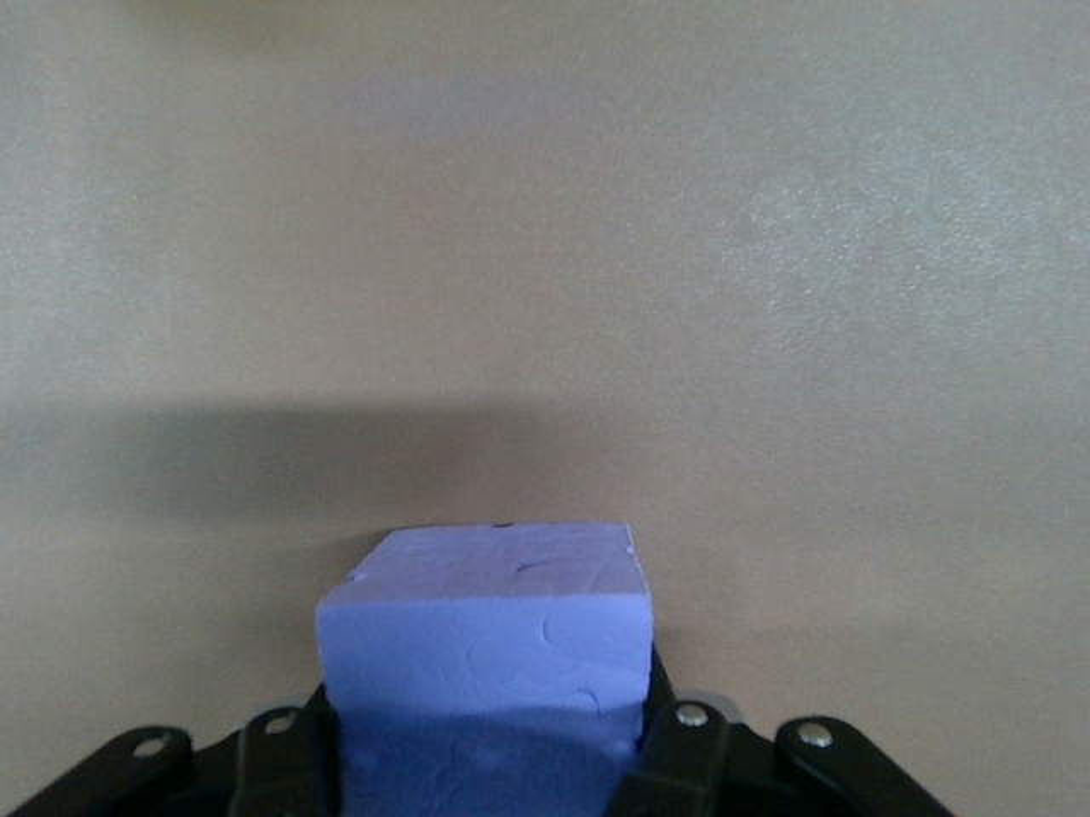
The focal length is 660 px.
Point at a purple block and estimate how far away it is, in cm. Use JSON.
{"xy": [486, 651], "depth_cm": 11.6}
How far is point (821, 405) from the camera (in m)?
0.17
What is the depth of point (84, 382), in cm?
18.1
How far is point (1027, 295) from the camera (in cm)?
16.1
